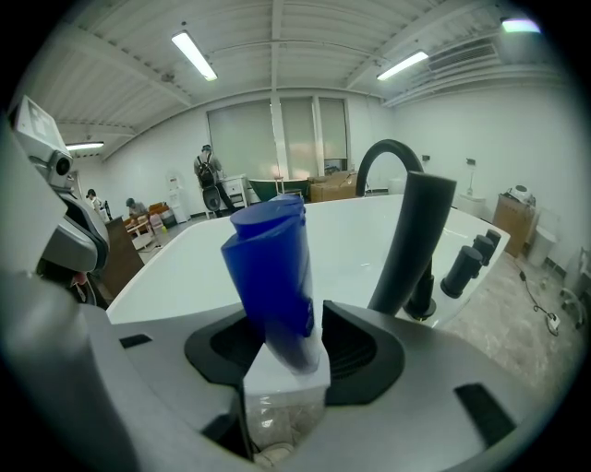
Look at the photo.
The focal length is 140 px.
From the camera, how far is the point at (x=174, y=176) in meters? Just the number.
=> 2.9
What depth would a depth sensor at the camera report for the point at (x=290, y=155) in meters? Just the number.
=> 3.3
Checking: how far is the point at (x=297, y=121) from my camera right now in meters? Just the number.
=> 2.9
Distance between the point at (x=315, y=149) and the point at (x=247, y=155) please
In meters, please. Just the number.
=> 1.7
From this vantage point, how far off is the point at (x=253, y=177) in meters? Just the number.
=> 3.4
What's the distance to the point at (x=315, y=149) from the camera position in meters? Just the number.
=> 3.3
